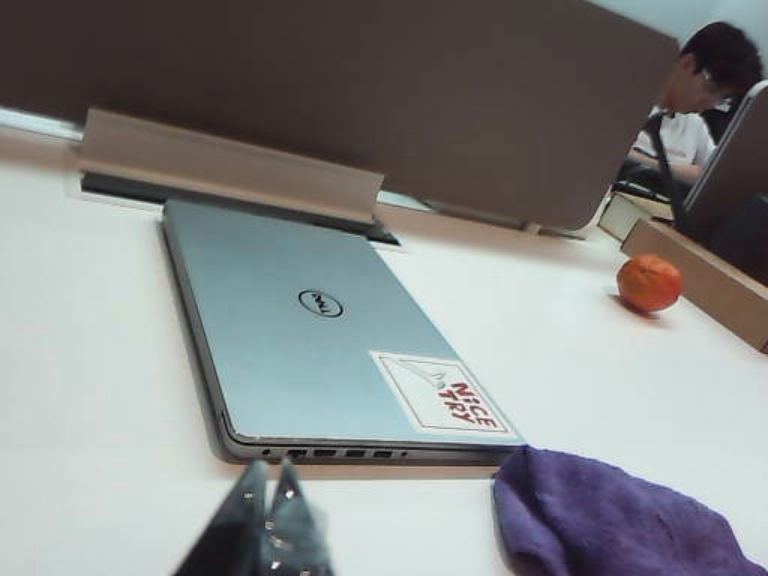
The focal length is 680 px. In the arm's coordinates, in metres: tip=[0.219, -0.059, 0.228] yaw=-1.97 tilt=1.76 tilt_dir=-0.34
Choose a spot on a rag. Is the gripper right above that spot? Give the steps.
Rag: pixel (609, 522)
Going straight down, the gripper lands: below the picture
Gap right in the picture ~ 0.239 m
Gap up in the picture ~ 0.266 m
Picture right, in the arm's axes = (cos(yaw), sin(yaw)) = (cos(-1.97), sin(-1.97)) = (-0.389, -0.921)
Picture up, in the arm's axes = (-sin(yaw), cos(yaw)) = (0.921, -0.389)
Move = gap right * picture right + gap up * picture up = 0.239 * (-0.389, -0.921) + 0.266 * (0.921, -0.389) = (0.152, -0.324) m
Target = tip + move = (0.219, -0.059) + (0.152, -0.324) = (0.371, -0.383) m
Distance to move = sqrt(0.152**2 + (-0.324)**2) = 0.358 m
Lined up (within 0.02 m)? 0.358 >= 0.02, so no
